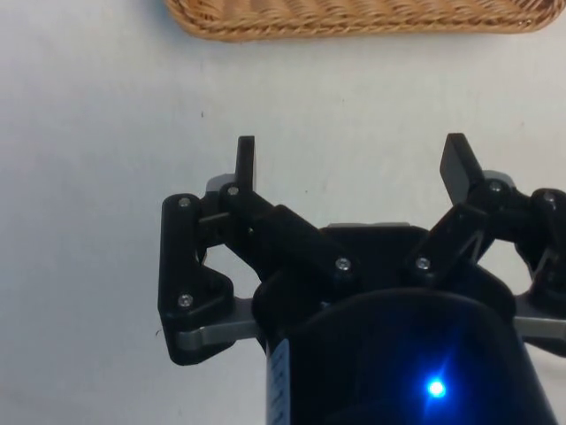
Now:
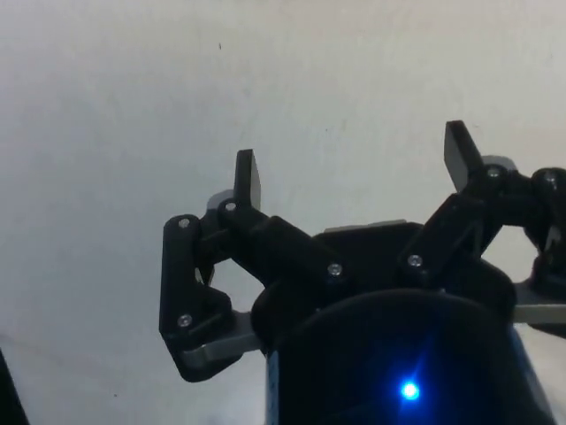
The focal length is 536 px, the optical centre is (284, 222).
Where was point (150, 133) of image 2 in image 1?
[129, 196]
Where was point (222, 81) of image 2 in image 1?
[203, 146]
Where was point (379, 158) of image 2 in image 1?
[358, 219]
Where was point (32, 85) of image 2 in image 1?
[7, 150]
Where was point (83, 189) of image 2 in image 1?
[58, 251]
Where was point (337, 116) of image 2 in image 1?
[316, 179]
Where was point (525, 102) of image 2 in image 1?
[497, 166]
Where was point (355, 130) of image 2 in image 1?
[334, 192]
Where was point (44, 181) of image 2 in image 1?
[18, 243]
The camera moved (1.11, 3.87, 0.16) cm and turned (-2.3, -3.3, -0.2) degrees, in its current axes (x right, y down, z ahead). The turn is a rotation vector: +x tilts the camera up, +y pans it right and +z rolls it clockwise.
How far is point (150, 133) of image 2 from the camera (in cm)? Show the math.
Same point in image 1: (129, 196)
Lens distortion: small
With the camera's turn undone = (129, 196) rotated by (2.3, 3.3, 0.2) degrees = (162, 174)
Shift in y = 174 - 133 = 41 px
Pixels from centre = 174 - 222 = -48 px
Depth = (focal length * move down - pixels from centre * move ahead) / shift = (536 * 3.87 - (-48) * 0.16) / 41 = (2074.32 - (-7.68)) / 41 = 2082 / 41 = 50.8 cm
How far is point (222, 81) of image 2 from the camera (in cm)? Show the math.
Same point in image 1: (203, 146)
Lens distortion: small
With the camera's turn undone = (203, 146) rotated by (2.3, 3.3, 0.2) degrees = (234, 124)
Shift in y = 124 - 81 = 43 px
Pixels from centre = 124 - 222 = -98 px
Depth = (focal length * move down - pixels from centre * move ahead) / shift = (536 * 3.87 - (-98) * 0.16) / 43 = (2074.32 - (-15.68)) / 43 = 2090 / 43 = 48.6 cm
